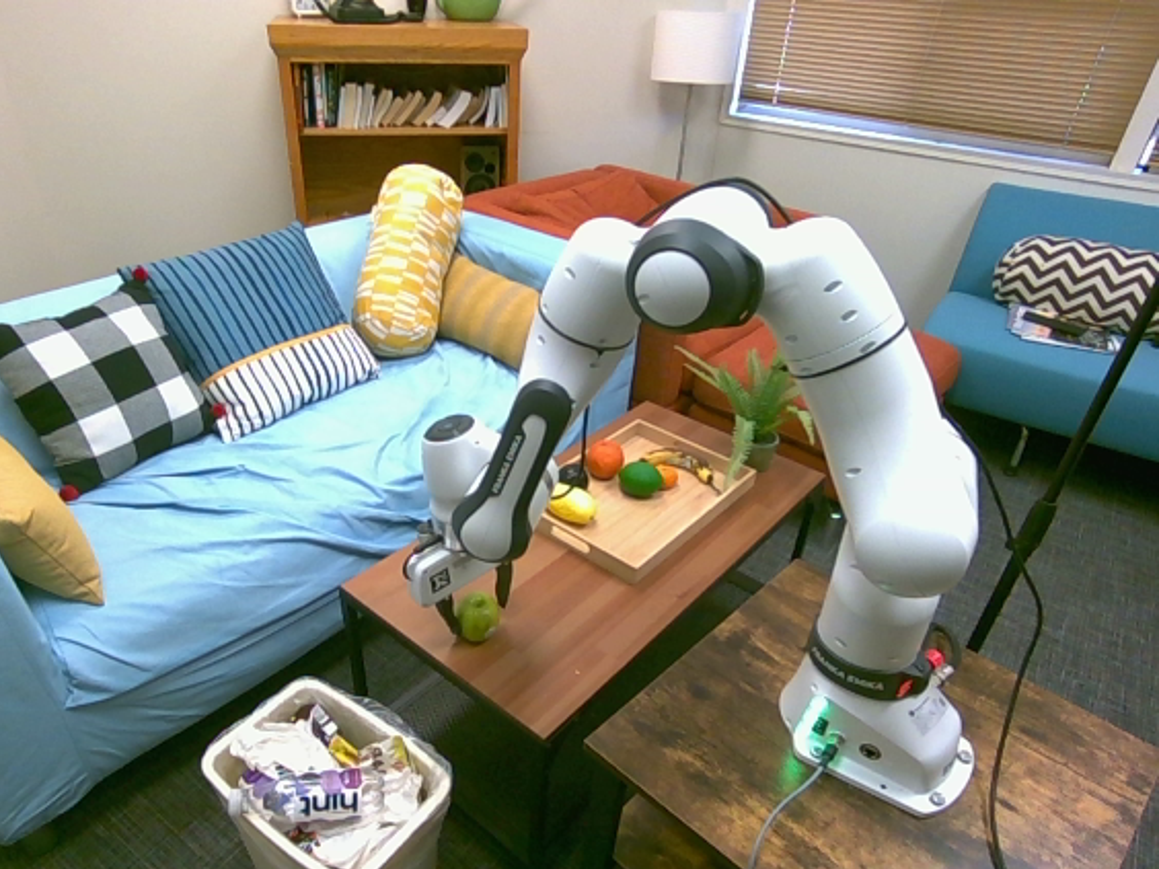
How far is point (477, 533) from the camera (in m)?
0.97
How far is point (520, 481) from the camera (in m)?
0.94
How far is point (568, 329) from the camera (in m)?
0.87
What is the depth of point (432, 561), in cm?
111.5
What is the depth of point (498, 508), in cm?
95.6
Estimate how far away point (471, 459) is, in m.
1.04
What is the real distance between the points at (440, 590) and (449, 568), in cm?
3.5
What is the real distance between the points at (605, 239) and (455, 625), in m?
0.62
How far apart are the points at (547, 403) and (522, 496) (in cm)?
11.9
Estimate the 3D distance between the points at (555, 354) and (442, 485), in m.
0.26
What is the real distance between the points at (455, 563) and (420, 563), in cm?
5.8
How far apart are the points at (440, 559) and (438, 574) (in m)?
0.03
